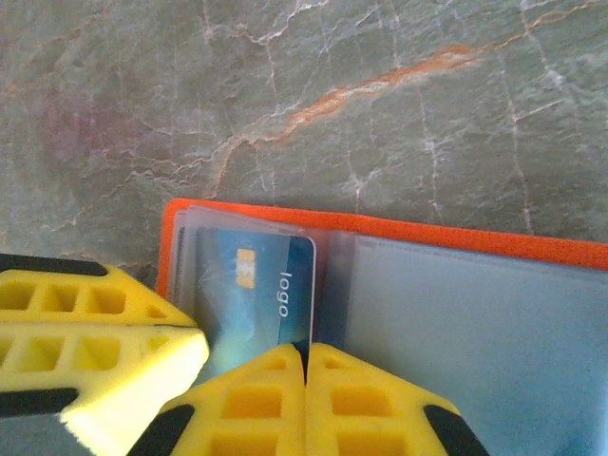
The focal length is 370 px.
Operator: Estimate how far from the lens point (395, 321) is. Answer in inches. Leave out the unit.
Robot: 3.6
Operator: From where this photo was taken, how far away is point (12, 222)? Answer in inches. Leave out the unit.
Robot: 8.0
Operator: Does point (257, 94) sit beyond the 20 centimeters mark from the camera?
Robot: no
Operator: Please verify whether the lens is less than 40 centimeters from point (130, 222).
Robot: yes
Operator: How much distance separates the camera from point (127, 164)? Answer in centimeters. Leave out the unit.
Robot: 15.2
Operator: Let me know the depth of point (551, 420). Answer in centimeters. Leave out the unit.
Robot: 7.5
